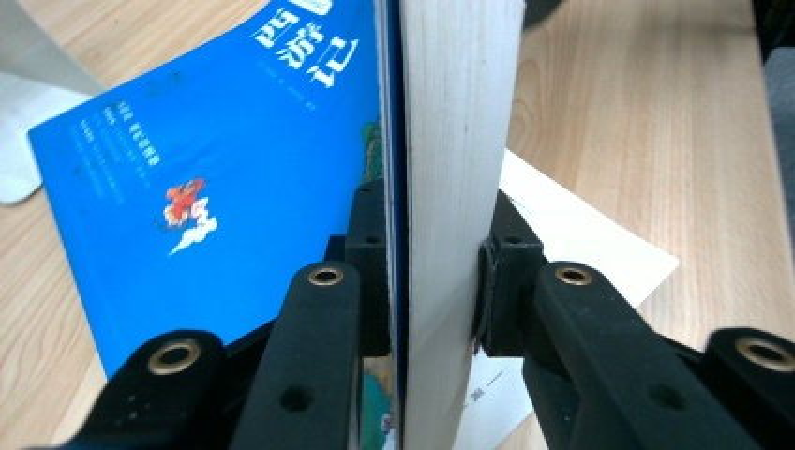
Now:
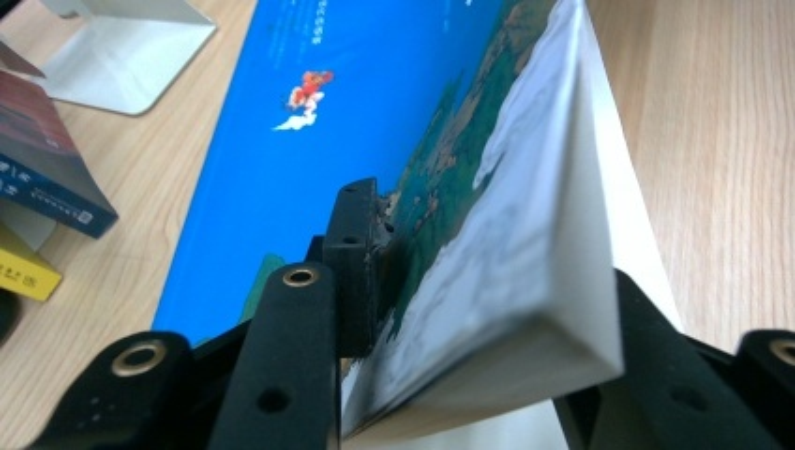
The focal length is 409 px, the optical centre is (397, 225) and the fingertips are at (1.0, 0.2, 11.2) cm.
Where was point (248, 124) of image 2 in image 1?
[126, 259]
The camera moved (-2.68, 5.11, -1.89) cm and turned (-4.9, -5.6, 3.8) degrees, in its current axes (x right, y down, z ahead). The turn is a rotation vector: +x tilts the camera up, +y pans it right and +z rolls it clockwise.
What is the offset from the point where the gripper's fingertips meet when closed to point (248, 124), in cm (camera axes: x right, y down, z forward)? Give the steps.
Match in image 1: (126, 259)
Lens distortion: small
With the camera's turn undone = (126, 259) rotated by (4.9, 5.6, -3.8) degrees = (183, 239)
Parallax in y = 239 − 124 = 115 px
Pixels from centre = 239 − 225 = 14 px
Depth = (focal length × move down − pixels from centre × move ahead) / parallax = (409 × 5.11 − 14 × (-1.89)) / 115 = (2089.99 − (-26.46)) / 115 = 2116.45 / 115 = 18.4 cm
Right of the camera = (x − centre x) × depth / focal length = (248 − 397) × 18.4 / 409 = -6.7 cm
Down from the camera = (y − centre y) × depth / focal length = (124 − 225) × 18.4 / 409 = -4.5 cm
Offset = (right, down, depth) − fingertips = (-6.7, -4.5, 18.4) − (1.0, 0.2, 11.2) = (-7.7, -4.7, 7.2) cm
If I closed now, would that point be between the fingertips? no
